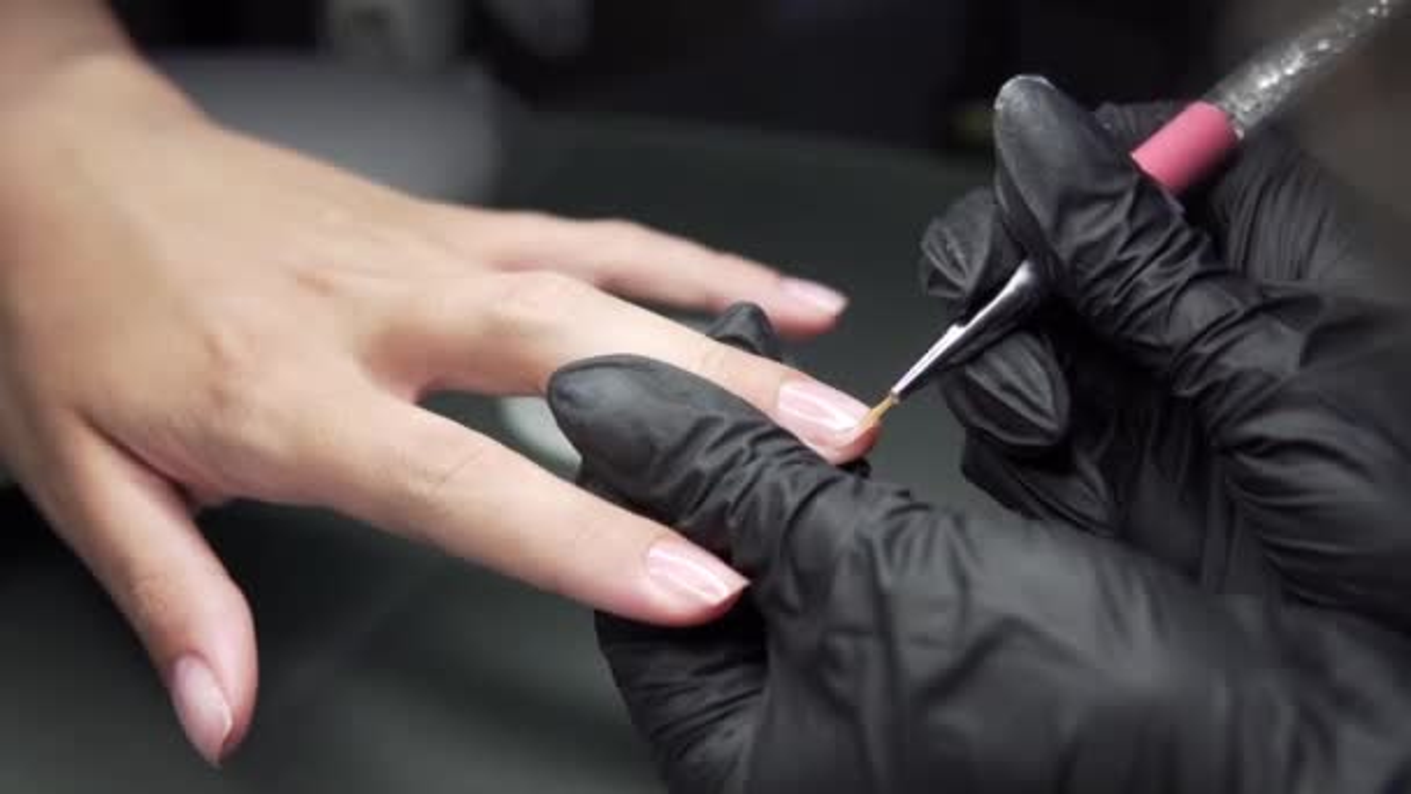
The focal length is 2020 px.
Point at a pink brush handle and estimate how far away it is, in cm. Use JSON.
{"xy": [1187, 147], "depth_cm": 30.7}
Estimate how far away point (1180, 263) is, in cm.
29.5
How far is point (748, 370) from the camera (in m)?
0.31
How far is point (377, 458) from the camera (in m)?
0.32
